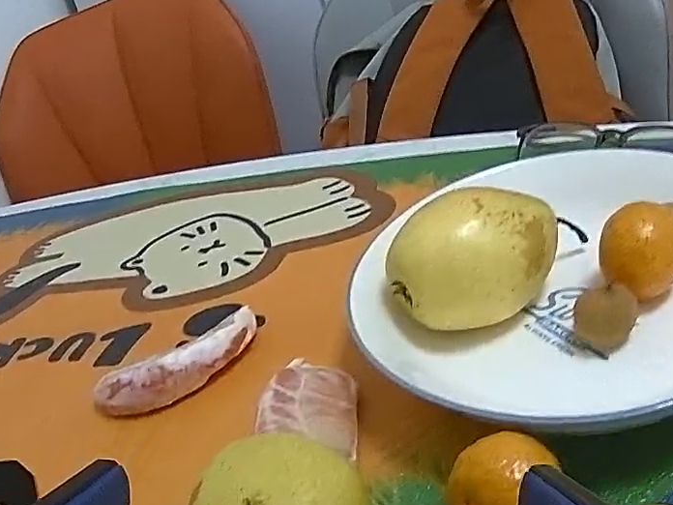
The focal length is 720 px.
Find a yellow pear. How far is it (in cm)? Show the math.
Pixel: (467, 259)
Endpoints: (385, 259), (554, 259)
Size in pixels = 554 - 385 = 169 px
True size ≈ 7.5 cm
Depth = focal length · true size / size in pixels = 720 · 7.5 / 169 = 32.0 cm
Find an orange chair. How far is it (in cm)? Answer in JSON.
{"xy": [135, 86], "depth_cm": 116.4}
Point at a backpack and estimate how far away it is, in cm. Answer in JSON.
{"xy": [493, 57], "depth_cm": 73.8}
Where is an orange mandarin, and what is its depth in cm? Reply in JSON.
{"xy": [643, 245], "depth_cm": 28.6}
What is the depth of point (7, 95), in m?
1.12
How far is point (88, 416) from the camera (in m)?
0.37
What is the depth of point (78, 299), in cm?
49.6
